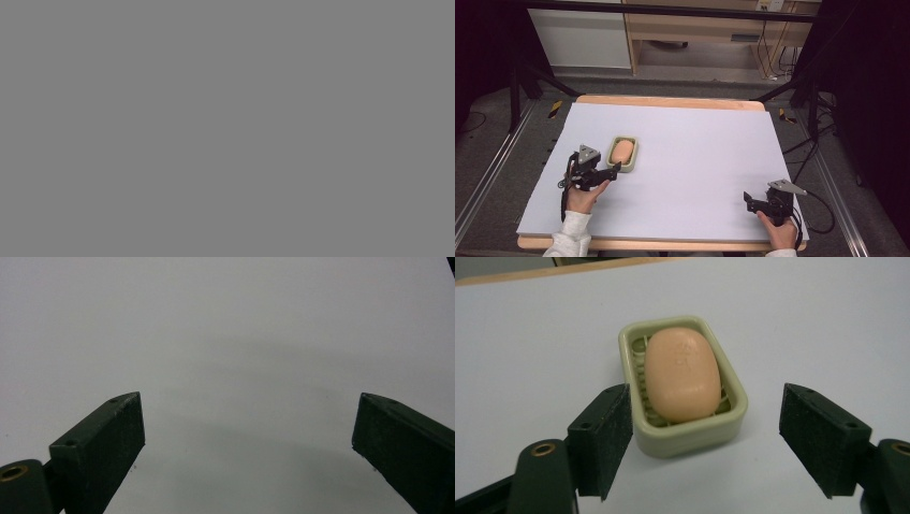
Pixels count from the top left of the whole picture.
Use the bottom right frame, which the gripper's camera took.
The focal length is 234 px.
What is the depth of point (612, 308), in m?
0.28
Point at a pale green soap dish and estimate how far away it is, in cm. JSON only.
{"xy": [691, 439], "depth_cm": 16.2}
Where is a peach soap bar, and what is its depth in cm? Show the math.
Pixel: (684, 371)
Edge pixels: (645, 378), (718, 370)
Span in pixels = sqrt((718 - 645)^2 + (378 - 370)^2) = 73 px
True span: about 5.6 cm
Depth = focal length * true span / span in pixels = 234 * 5.6 / 73 = 18.0 cm
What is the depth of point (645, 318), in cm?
27.2
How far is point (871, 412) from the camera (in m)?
0.20
